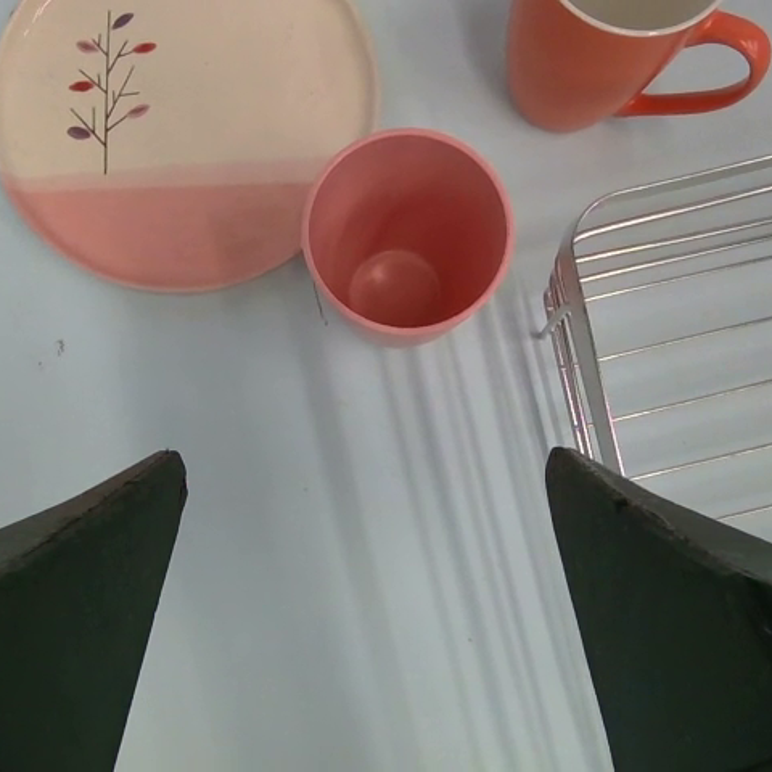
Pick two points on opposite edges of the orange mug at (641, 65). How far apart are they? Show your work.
Physical size ≈ 11.1 cm
Endpoints: (509, 65), (767, 65)
Size in pixels = 767 − 509 = 258 px
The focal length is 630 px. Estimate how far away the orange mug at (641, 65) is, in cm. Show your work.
Distance = focal length × physical size / size in pixels = 630 × 11.1 / 258 = 27.1 cm
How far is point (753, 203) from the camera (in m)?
0.338
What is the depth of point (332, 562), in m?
0.325
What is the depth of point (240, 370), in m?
0.332
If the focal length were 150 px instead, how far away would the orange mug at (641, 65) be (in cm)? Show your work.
Distance = focal length × physical size / size in pixels = 150 × 11.1 / 258 = 6.5 cm
